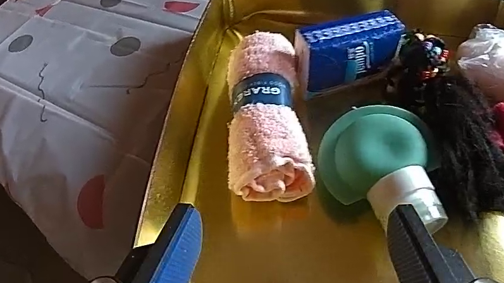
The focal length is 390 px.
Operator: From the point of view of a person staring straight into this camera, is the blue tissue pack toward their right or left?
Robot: Left
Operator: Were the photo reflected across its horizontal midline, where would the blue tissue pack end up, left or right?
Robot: Right
